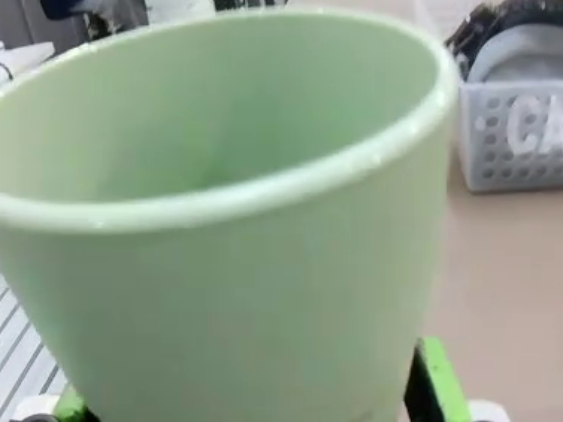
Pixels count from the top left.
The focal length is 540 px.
The depth at the surface at <275, 26> is 11.3 centimeters.
The surface at <296, 343> lies at roughly 6.9 centimeters from the camera.
From the look of it, the surface at <535, 228> is 28.9 centimeters from the camera.
